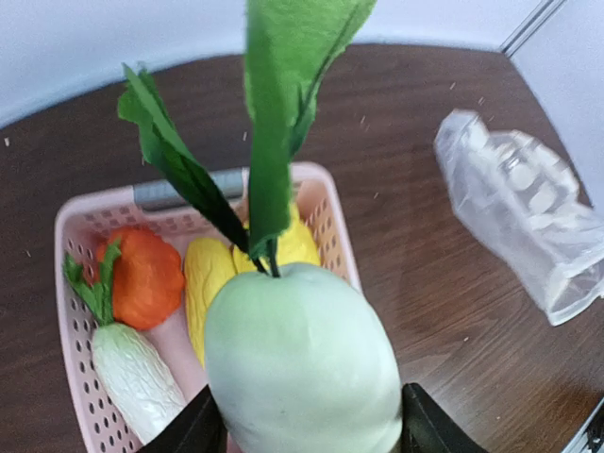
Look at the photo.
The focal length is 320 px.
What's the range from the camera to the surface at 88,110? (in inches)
11.5 in
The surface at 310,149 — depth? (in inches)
13.3 in
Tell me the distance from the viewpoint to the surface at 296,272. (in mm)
87 mm
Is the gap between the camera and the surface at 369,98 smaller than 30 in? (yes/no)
Yes
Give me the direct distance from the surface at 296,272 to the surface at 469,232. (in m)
0.335 m
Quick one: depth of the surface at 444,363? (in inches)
11.9 in
